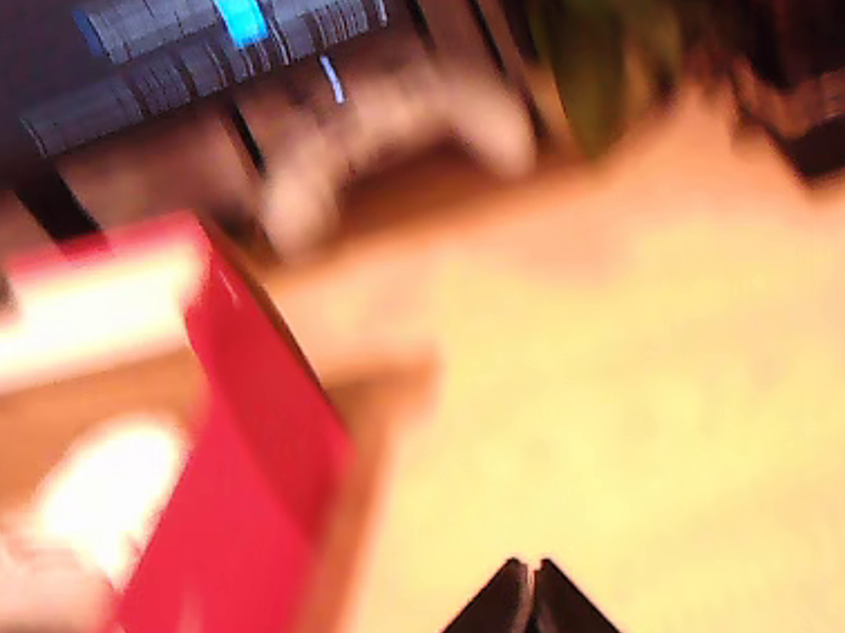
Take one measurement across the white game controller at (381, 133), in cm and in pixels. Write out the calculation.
Physical size ≈ 13.9 cm
Edge pixels: (267, 174), (507, 89)
Apparent size = √((507 − 267)² + (174 − 89)²) = 255 px
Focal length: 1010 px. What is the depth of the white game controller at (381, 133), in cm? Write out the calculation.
Depth = focal length × physical size ÷ apparent size = 1010 × 13.9 ÷ 255 = 55.1 cm
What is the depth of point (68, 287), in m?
0.368
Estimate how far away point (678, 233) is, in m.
0.440
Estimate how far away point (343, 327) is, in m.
0.489
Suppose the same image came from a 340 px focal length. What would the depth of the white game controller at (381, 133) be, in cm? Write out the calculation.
Depth = focal length × physical size ÷ apparent size = 340 × 13.9 ÷ 255 = 18.5 cm
